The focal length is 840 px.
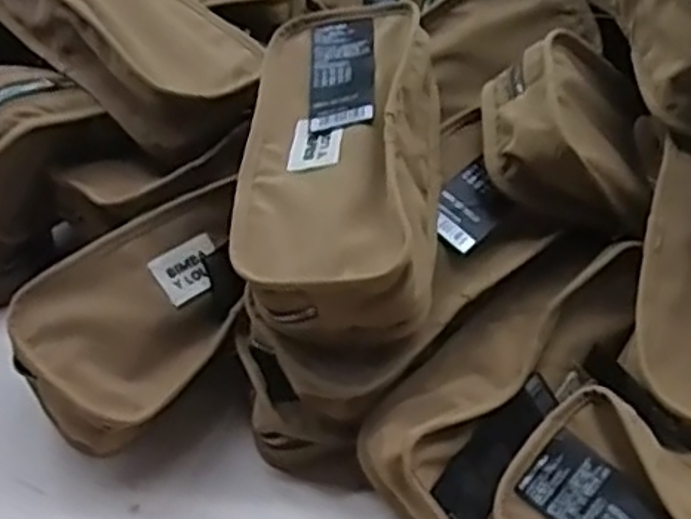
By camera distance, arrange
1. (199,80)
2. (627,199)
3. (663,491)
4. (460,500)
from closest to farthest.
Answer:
(663,491), (460,500), (627,199), (199,80)

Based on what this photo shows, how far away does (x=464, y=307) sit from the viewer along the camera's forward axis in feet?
1.372

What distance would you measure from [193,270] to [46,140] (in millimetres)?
114

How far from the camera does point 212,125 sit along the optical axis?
1.587ft

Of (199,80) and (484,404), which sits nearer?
(484,404)

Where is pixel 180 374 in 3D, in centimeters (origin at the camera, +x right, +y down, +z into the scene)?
(-8.4, 5.8, 42.6)

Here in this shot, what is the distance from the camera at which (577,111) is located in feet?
1.396

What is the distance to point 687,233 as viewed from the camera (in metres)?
0.414

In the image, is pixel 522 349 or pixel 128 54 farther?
pixel 128 54

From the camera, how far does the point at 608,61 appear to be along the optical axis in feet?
1.549

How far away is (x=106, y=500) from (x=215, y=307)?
114 millimetres

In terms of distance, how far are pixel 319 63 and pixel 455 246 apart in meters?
0.127

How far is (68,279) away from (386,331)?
161mm

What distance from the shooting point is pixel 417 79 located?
438 mm

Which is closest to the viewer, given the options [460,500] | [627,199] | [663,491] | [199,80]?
[663,491]

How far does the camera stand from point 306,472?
444 millimetres

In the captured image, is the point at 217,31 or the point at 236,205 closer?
the point at 236,205

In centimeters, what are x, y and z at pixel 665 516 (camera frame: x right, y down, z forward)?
(13.4, 10.8, 34.5)

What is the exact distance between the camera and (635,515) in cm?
34.5

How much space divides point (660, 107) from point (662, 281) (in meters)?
0.090

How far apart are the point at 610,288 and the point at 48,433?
0.308 metres

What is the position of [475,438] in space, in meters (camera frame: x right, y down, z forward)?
(0.061, 0.085, 0.394)

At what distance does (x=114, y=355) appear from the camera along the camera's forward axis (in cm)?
42.4
